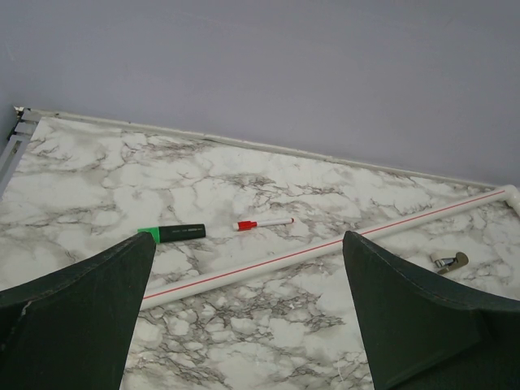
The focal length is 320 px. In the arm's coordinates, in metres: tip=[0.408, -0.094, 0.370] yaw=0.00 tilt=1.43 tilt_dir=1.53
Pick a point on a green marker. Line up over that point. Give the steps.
Green marker: at (177, 231)
Where the gripper would land: (195, 341)
Gap right in the image ≈ -0.044 m
Gap up in the image ≈ 0.159 m
Image right, in the arm's axes = (cos(yaw), sin(yaw)) = (cos(0.00), sin(0.00)) = (1.000, 0.000)
Image up, in the arm's axes = (-sin(yaw), cos(yaw)) = (0.000, 1.000)
Move = gap right × image right + gap up × image up = -0.044 × (1.000, 0.000) + 0.159 × (0.000, 1.000) = (-0.044, 0.159) m
New position = tip + move = (0.408, -0.094) + (-0.044, 0.159) = (0.364, 0.065) m
Distance to move = √((-0.044)² + 0.159²) = 0.165 m
Lined up to begin with (within 0.02 m)? 0.165 ≥ 0.02, so no
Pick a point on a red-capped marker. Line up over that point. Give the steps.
Red-capped marker: at (244, 225)
Where the gripper would land: (195, 341)
Gap right in the image ≈ 0.065 m
Gap up in the image ≈ 0.184 m
Image right, in the arm's axes = (cos(yaw), sin(yaw)) = (cos(0.00), sin(0.00)) = (1.000, 0.000)
Image up, in the arm's axes = (-sin(yaw), cos(yaw)) = (0.000, 1.000)
Move = gap right × image right + gap up × image up = 0.065 × (1.000, 0.000) + 0.184 × (0.000, 1.000) = (0.065, 0.184) m
New position = tip + move = (0.408, -0.094) + (0.065, 0.184) = (0.473, 0.090) m
Distance to move = √(0.065² + 0.184²) = 0.195 m
Lined up to begin with (within 0.02 m)? 0.195 ≥ 0.02, so no
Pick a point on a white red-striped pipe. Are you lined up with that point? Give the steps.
White red-striped pipe: at (177, 290)
Where the gripper would land: (195, 341)
Gap right in the image ≈ -0.032 m
Gap up in the image ≈ 0.064 m
Image right, in the arm's axes = (cos(yaw), sin(yaw)) = (cos(0.00), sin(0.00)) = (1.000, 0.000)
Image up, in the arm's axes = (-sin(yaw), cos(yaw)) = (0.000, 1.000)
Move = gap right × image right + gap up × image up = -0.032 × (1.000, 0.000) + 0.064 × (0.000, 1.000) = (-0.032, 0.064) m
New position = tip + move = (0.408, -0.094) + (-0.032, 0.064) = (0.376, -0.030) m
Distance to move = √((-0.032)² + 0.064²) = 0.072 m
Lined up (within 0.02 m)? 0.072 ≥ 0.02, so no
